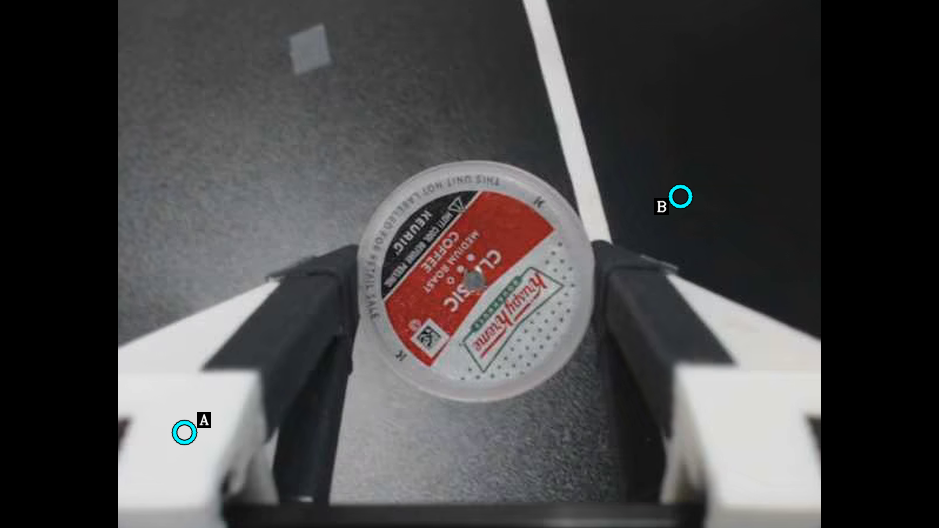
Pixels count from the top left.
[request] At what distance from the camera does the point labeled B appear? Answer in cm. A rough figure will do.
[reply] 28 centimeters
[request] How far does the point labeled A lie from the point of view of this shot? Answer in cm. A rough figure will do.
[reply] 6 centimeters
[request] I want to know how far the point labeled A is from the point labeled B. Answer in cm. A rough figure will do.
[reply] 24 centimeters
